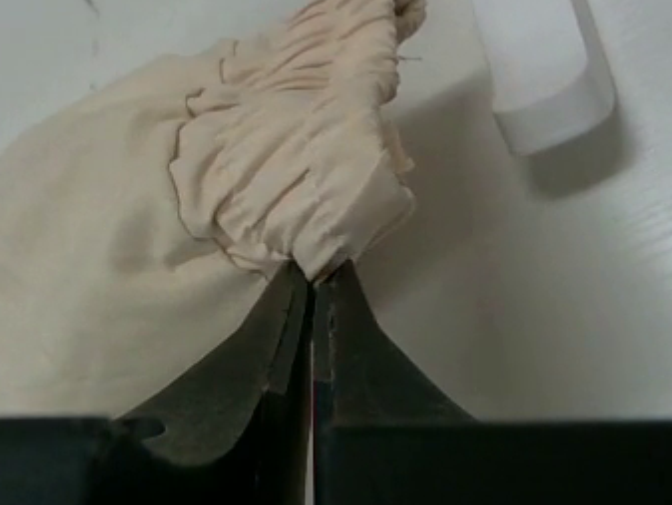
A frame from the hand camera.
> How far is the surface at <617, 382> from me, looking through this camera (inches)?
8.2 inches.
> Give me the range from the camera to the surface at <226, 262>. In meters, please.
0.159 meters.
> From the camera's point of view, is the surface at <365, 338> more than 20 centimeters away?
No.
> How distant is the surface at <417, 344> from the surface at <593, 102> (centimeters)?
9.1 centimeters.
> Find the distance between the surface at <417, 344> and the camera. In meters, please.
0.247 meters.
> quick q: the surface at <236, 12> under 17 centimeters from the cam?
No.
